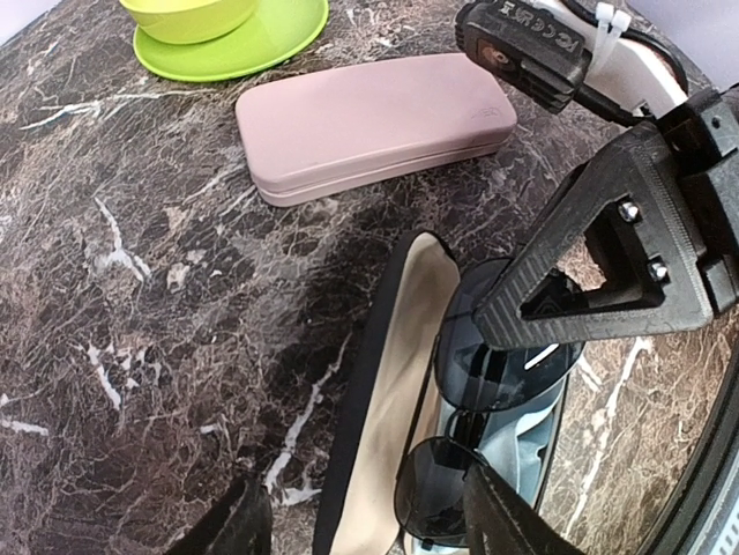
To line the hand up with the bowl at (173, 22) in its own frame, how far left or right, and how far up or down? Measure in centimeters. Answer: Left by 12.5 centimeters; up by 15.8 centimeters
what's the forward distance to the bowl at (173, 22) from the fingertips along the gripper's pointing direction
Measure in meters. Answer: 0.188 meters
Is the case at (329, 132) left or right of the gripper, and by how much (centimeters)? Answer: Left by 1.9 centimeters
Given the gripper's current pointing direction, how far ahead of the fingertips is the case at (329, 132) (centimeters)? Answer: 15.1 centimeters
